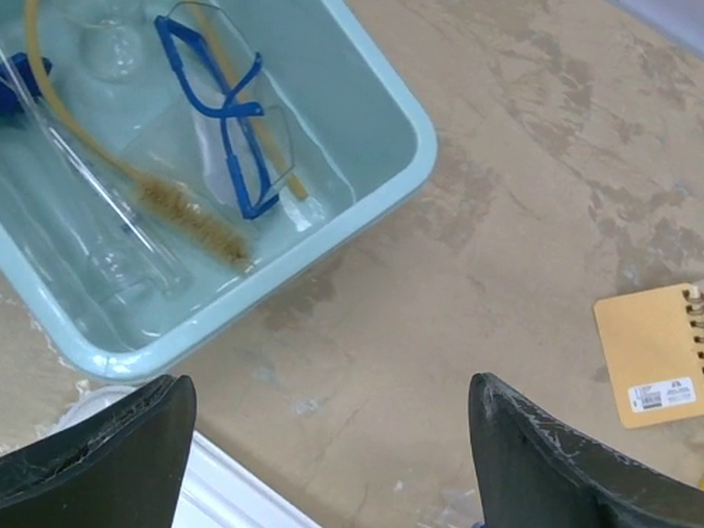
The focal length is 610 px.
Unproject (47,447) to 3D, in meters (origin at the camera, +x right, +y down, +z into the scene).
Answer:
(-0.047, 0.028, 0.093)

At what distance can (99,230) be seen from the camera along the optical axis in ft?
1.328

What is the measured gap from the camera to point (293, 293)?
43.4 cm

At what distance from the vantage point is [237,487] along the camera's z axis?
15.10 inches

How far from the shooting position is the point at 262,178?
0.425 metres

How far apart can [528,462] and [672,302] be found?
17.60 inches

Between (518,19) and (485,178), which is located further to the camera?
(518,19)

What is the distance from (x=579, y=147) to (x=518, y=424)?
1.536 feet

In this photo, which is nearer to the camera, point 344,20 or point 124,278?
point 344,20

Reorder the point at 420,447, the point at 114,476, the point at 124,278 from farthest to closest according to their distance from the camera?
1. the point at 420,447
2. the point at 124,278
3. the point at 114,476

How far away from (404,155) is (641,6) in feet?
1.280

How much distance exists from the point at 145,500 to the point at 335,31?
281 mm

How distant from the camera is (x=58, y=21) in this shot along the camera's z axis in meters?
0.428

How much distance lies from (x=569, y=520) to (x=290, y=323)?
0.359 m

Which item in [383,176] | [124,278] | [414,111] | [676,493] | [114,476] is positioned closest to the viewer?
[676,493]

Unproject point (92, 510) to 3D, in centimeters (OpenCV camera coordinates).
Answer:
(-3.9, 3.7, 8.9)

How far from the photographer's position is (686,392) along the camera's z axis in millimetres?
470

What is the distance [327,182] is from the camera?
43.4 centimetres

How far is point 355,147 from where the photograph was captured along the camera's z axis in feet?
1.262

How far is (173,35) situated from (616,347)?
0.410 m

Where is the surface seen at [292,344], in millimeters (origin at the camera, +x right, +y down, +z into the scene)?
(-42, 57, 426)

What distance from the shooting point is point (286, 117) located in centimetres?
42.6

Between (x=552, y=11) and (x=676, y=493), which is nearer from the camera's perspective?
(x=676, y=493)
